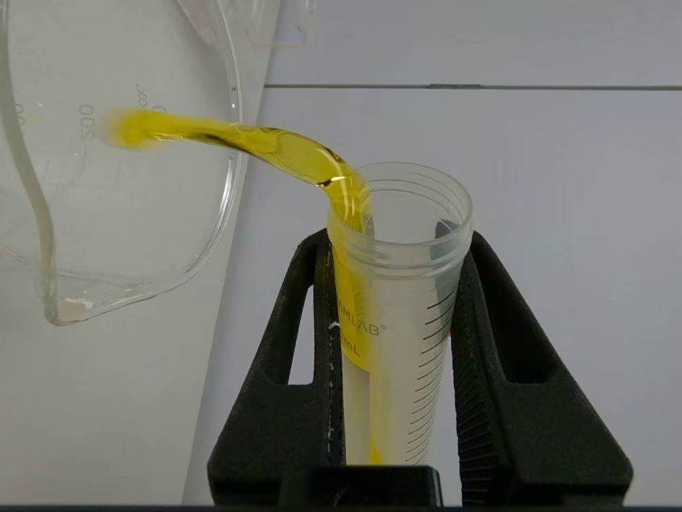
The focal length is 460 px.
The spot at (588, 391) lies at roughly 32.0 centimeters from the camera.
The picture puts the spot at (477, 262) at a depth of 11.2 centimeters.
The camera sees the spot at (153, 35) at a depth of 26.4 centimeters.
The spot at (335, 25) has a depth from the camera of 44.4 centimeters.
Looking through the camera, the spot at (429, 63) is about 41.4 centimeters away.
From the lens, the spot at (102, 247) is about 23.4 centimeters away.
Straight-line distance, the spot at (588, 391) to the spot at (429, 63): 30.0 centimeters.
